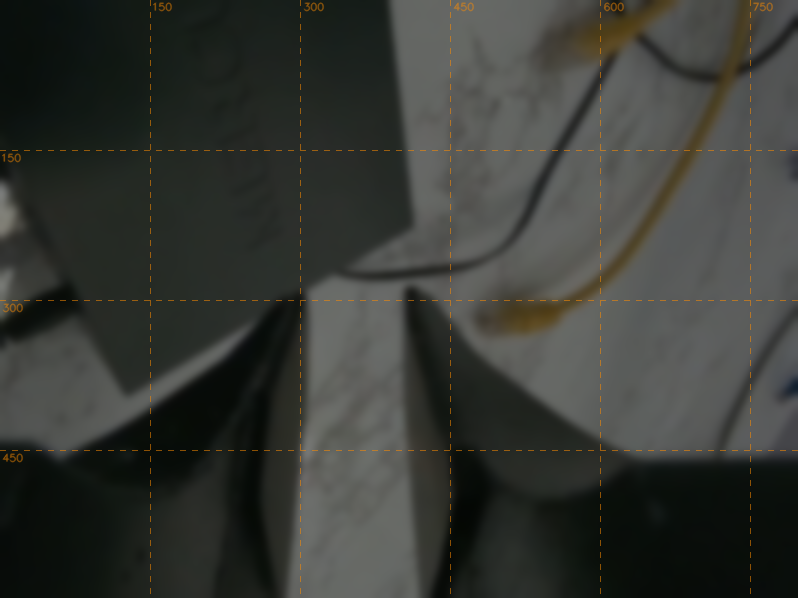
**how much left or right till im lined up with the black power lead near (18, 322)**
0.080 metres to the left

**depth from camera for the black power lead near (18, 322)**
roughly 0.182 metres

